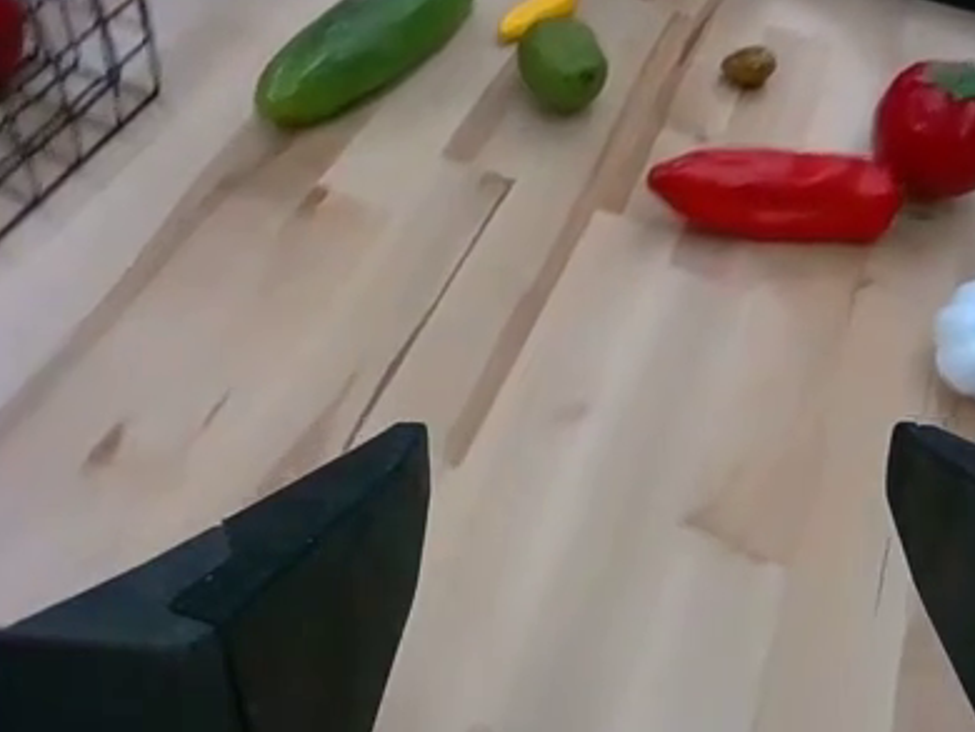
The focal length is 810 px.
**How far would I have to move to get from the red pepper at pixel (x=751, y=193) to the tomato at pixel (x=946, y=111) in a straight line?**
That's roughly 10.3 centimetres.

**Jaw opening for the red pepper at pixel (x=751, y=193)?**
It's about 4.2 centimetres across.

**Roughly how long would you say the red pepper at pixel (x=751, y=193) is?**
Around 12.2 centimetres long.

